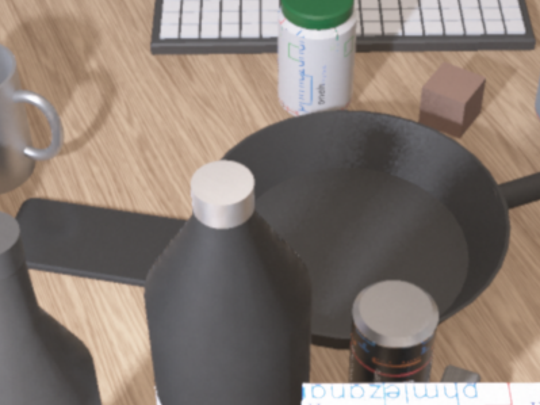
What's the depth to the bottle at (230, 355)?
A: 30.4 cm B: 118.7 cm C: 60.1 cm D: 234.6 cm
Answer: C
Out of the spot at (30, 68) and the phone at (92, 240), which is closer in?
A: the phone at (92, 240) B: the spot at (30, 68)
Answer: A
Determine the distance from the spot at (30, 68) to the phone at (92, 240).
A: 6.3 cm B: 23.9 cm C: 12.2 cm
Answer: B
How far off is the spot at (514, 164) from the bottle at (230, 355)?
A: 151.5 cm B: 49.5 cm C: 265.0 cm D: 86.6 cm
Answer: B
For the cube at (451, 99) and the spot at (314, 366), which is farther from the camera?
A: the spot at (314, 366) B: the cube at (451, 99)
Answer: B
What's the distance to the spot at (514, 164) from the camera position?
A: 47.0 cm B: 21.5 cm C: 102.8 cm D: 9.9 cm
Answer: C
